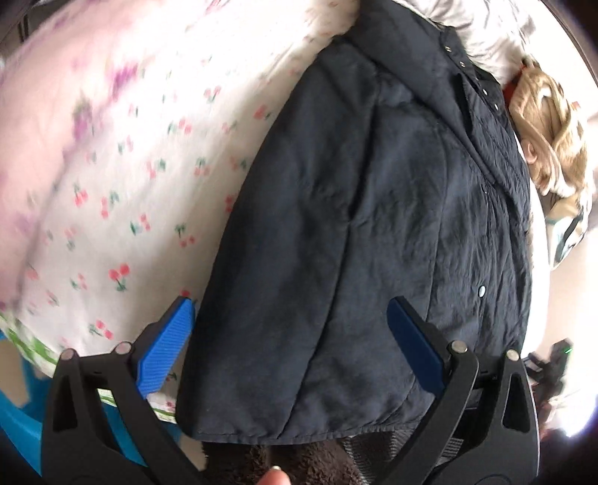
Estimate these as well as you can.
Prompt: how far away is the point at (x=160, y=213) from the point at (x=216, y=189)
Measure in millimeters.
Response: Approximately 39mm

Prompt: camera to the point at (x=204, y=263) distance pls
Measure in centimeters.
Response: Approximately 13.0cm

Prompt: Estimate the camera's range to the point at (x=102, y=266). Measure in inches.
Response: Approximately 4.1in

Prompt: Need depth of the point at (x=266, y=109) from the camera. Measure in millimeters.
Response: Approximately 161mm

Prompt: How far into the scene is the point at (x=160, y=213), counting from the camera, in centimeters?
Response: Approximately 12.4cm

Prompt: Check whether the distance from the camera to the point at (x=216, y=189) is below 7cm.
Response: No

